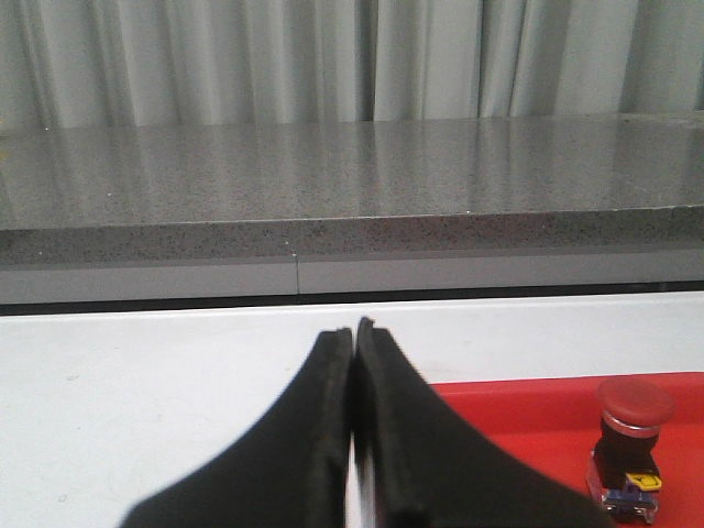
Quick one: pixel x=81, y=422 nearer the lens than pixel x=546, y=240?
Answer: yes
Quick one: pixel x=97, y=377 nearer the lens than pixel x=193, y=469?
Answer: no
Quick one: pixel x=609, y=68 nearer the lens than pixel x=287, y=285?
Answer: no
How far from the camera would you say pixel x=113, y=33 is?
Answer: 102.3 cm
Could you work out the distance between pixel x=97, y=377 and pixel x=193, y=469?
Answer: 16.0 cm
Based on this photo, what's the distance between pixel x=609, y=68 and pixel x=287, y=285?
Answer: 86.6 cm
